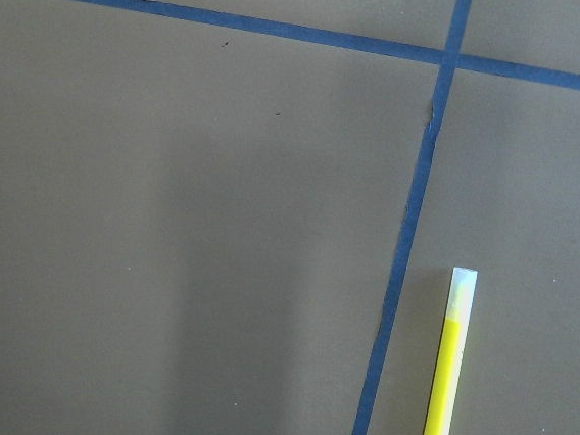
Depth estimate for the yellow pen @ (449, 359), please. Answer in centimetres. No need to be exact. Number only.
34

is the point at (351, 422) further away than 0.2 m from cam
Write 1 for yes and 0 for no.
1

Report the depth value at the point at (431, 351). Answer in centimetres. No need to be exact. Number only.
34

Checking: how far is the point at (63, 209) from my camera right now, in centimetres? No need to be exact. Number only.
37

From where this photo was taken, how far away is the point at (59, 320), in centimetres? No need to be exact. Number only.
37

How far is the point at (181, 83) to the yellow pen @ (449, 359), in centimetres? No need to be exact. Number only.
28

